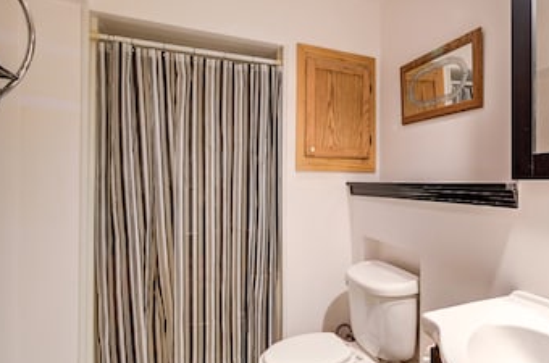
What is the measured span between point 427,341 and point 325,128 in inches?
47.9

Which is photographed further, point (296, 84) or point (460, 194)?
point (296, 84)

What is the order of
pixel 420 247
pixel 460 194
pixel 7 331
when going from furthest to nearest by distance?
1. pixel 7 331
2. pixel 420 247
3. pixel 460 194

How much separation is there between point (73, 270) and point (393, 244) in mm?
1418

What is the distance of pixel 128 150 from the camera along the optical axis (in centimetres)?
189

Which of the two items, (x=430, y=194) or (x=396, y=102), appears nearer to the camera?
(x=430, y=194)

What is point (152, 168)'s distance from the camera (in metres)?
1.92

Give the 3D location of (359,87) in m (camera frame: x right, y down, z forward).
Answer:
(0.54, -0.56, 2.02)

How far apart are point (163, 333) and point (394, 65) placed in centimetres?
186

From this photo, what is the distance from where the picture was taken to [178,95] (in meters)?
1.93

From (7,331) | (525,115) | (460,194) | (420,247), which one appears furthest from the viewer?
(7,331)

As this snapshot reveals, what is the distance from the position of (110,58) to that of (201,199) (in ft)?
2.51

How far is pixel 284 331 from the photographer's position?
77.3 inches

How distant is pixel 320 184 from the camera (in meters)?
2.00

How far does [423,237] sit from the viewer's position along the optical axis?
1297mm

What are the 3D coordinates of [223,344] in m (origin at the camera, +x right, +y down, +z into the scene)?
(-0.22, 0.86, 1.97)

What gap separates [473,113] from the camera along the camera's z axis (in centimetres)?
126

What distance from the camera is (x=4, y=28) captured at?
163 centimetres

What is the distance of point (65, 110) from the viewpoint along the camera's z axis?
1.78 metres

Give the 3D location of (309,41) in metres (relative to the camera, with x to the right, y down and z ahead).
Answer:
(0.24, -0.79, 1.98)

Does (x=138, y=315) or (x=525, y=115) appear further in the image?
(x=138, y=315)

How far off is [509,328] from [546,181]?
0.43 m

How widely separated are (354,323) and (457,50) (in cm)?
134
